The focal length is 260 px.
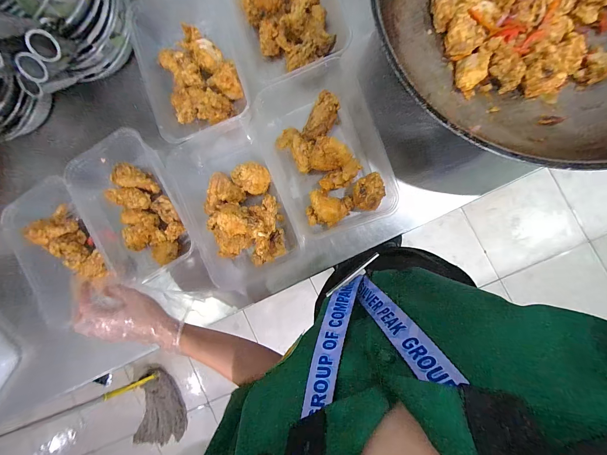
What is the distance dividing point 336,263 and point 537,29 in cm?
44.4

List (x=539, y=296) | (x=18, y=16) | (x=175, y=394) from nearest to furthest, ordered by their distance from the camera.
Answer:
1. (x=18, y=16)
2. (x=539, y=296)
3. (x=175, y=394)

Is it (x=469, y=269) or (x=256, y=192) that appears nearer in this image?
(x=256, y=192)

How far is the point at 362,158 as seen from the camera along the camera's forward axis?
0.44m

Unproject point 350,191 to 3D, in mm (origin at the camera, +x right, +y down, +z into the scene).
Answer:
(77, -59, 437)

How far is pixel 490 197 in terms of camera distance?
123.5cm

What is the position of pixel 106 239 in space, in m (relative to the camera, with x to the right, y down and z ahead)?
(-0.359, 0.023, 0.481)

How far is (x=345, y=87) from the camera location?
1.448 ft

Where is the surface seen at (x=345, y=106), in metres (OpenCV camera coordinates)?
(0.071, -0.205, 0.445)

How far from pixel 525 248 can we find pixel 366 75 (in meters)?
1.30

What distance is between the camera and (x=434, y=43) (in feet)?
1.31

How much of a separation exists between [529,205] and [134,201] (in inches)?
60.52

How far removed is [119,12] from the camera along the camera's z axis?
17.14 inches

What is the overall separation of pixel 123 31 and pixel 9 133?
11.78 inches

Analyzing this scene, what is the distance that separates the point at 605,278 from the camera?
3.868ft

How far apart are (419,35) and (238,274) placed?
47.3cm

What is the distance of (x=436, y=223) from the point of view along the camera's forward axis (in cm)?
138.3

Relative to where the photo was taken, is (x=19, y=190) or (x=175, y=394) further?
(x=175, y=394)

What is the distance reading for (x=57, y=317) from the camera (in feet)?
2.13

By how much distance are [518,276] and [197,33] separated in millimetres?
1525

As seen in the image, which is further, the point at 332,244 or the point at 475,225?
the point at 475,225

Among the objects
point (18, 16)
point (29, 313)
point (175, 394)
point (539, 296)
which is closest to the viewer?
point (18, 16)

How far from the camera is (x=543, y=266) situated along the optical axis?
1227 millimetres
